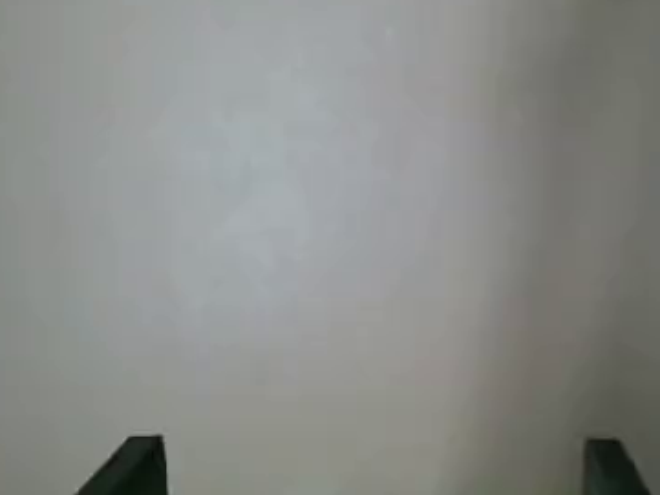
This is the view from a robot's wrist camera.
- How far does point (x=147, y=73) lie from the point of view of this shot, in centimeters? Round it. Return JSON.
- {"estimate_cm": 59}
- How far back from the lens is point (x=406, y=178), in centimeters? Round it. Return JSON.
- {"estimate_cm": 59}
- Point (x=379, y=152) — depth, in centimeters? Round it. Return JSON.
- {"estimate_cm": 58}
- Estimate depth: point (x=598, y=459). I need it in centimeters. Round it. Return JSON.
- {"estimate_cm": 14}
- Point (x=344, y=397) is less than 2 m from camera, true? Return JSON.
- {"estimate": true}
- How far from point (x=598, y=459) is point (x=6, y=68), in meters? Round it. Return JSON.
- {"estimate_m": 0.59}
